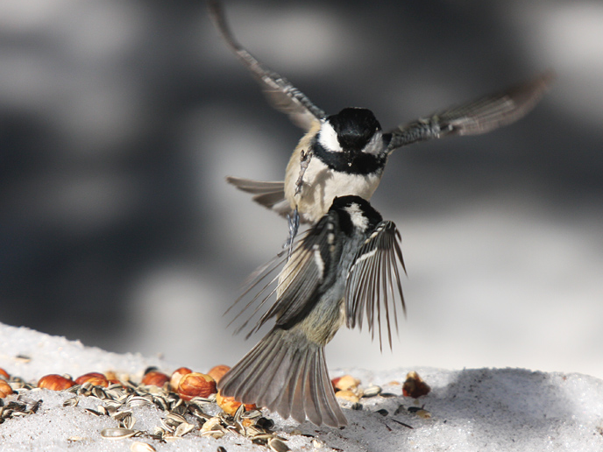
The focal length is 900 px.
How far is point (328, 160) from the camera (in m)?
0.347
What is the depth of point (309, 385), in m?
0.314
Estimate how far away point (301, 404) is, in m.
0.308
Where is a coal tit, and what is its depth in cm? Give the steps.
Location: (358, 137)
Edge pixels: (227, 180), (537, 101)
Span in pixels = sqrt((537 - 227)**2 + (180 - 101)**2) = 320 px
Real span ~ 12.8 cm
Depth = focal length * real span / span in pixels = 900 * 12.8 / 320 = 36.0 cm
